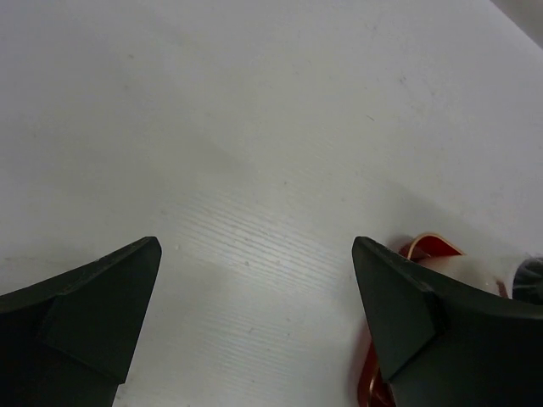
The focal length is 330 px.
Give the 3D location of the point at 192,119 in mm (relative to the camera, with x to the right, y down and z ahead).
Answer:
(-52, -63, 236)

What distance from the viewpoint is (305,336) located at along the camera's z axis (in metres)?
0.244

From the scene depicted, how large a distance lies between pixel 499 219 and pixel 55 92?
426mm

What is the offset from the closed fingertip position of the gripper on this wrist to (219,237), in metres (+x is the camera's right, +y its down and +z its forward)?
(-0.027, 0.004, 0.081)

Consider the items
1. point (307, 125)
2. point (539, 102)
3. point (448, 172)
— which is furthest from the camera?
point (539, 102)

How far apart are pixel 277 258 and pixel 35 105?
0.185m

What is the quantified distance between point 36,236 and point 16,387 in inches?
5.62

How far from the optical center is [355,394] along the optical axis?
253 millimetres

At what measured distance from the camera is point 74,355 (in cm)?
8.6

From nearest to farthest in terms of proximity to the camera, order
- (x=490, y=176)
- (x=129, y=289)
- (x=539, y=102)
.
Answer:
(x=129, y=289)
(x=490, y=176)
(x=539, y=102)

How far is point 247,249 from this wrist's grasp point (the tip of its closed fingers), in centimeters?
8.9

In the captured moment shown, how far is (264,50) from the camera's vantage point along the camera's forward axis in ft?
0.890

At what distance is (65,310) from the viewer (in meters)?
0.083

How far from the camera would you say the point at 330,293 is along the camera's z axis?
0.848 feet

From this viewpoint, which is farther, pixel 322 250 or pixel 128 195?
pixel 322 250

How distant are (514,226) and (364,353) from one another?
246mm

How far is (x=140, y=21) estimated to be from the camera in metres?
0.233

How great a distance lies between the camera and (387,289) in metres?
0.108

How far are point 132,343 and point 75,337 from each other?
1.51 inches

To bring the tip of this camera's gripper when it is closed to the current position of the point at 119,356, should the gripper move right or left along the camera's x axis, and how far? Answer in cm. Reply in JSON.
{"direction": "left", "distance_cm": 4.5}

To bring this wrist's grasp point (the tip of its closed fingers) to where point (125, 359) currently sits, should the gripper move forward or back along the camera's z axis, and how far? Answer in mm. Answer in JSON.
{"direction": "back", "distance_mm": 33}

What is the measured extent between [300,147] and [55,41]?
183 millimetres

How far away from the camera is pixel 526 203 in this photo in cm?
38.4

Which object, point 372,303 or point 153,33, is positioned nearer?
point 372,303

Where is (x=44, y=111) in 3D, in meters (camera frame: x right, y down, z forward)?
(-0.135, -0.059, 0.199)

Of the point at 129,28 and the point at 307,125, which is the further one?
the point at 307,125

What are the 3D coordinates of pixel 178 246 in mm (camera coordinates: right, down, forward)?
(-57, 25, 218)
